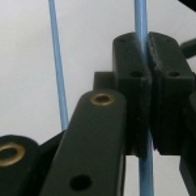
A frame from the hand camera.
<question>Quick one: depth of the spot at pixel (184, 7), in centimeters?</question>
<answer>52.4 cm</answer>
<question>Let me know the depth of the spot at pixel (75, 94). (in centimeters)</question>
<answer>34.2 cm</answer>
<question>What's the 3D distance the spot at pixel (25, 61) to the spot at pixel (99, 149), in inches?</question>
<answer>12.1 in</answer>
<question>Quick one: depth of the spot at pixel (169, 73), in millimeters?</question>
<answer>86 mm</answer>
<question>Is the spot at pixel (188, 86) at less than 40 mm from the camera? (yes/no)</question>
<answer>no</answer>
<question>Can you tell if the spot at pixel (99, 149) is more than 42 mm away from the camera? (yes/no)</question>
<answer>yes</answer>
